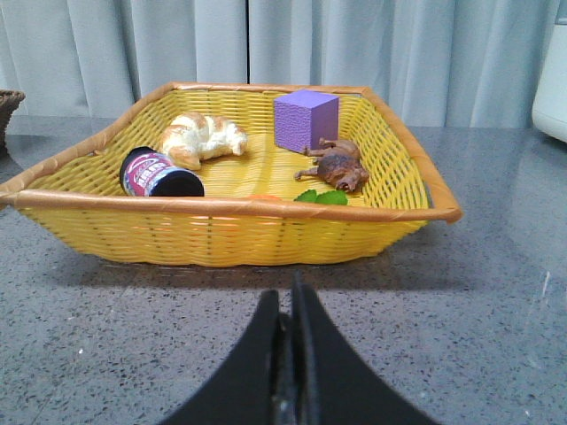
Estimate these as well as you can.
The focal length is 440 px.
How wide does the hand have to open to take the croissant? A rough figure will do.

~96 mm.

Now find how far the small dark can at (160,174) is from the purple block at (306,119). A rough figure will do.

~222 mm.

The croissant or the yellow basket, which one's closer?

The yellow basket.

